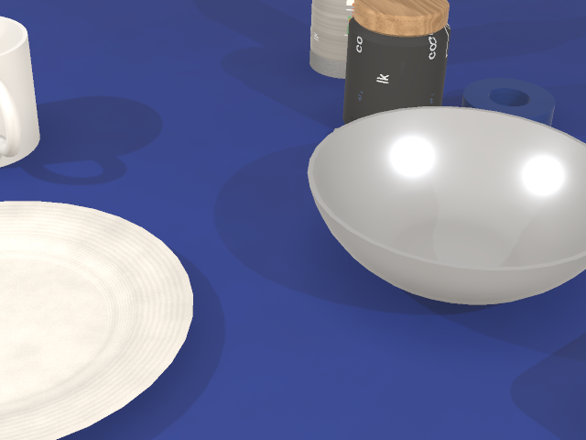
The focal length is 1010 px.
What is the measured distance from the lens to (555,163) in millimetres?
648

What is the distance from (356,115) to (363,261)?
206mm

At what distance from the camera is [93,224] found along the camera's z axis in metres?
0.623

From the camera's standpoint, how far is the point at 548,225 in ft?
2.083

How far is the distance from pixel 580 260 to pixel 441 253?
0.108m

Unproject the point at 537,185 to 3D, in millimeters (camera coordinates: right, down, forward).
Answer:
(157, -22, 653)

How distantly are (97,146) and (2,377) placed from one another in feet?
0.832

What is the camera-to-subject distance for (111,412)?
0.483 m

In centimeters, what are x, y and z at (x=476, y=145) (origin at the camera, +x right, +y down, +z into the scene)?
(12.2, -4.9, 67.3)

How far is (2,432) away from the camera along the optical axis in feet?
1.554

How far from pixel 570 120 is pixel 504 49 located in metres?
0.139

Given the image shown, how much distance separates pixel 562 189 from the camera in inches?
25.20

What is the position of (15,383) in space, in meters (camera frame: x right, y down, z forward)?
(-0.141, 0.083, 0.514)

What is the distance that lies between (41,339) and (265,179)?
21.6cm

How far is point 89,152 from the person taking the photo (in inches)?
28.52

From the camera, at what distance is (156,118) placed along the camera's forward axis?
0.772m

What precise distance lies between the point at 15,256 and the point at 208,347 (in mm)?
143

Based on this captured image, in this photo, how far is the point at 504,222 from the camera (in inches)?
25.66
